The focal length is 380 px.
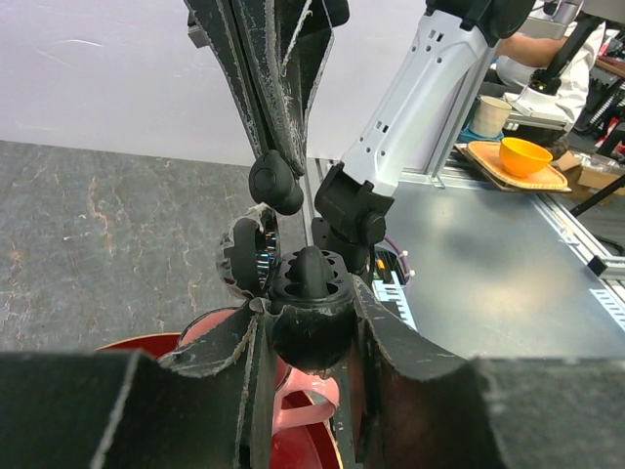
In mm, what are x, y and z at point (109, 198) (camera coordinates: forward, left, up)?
(574, 315, 56)

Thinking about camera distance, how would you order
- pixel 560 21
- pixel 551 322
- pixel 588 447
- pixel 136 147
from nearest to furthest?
pixel 588 447
pixel 551 322
pixel 136 147
pixel 560 21

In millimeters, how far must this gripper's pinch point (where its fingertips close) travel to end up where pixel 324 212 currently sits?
326

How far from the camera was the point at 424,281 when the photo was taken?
22.24 inches

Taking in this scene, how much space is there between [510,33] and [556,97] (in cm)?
108.7

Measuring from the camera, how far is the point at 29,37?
58.2 centimetres

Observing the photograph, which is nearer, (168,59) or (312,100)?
(312,100)

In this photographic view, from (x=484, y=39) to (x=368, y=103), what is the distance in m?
0.356

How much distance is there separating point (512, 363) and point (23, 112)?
0.832 metres

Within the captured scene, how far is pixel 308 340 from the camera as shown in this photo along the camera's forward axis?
0.317 ft

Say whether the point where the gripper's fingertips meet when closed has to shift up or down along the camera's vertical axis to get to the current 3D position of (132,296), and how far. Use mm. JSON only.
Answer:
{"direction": "down", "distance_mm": 53}

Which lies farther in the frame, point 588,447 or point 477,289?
point 477,289

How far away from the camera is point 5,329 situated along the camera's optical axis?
1.272 ft

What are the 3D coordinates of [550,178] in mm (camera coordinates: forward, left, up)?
(862, -527, 130)

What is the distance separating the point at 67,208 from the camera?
0.540 m

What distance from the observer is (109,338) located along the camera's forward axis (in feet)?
1.321

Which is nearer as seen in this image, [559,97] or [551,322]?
[551,322]

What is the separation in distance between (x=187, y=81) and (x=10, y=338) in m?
0.462

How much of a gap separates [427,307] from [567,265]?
12.80 inches

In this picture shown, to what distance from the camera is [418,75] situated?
0.400 metres

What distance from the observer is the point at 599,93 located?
10.402 feet

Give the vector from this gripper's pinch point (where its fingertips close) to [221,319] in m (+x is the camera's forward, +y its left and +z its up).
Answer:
(0.159, 0.077, -0.049)

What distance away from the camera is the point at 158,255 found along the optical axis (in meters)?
0.506

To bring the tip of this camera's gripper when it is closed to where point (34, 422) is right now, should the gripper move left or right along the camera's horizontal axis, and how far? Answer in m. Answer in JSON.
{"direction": "left", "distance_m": 0.021}

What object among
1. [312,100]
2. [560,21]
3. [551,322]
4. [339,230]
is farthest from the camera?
[560,21]

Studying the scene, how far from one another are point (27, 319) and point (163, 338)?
15.2 centimetres

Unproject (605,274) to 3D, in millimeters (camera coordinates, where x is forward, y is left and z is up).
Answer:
(651, -496, -66)
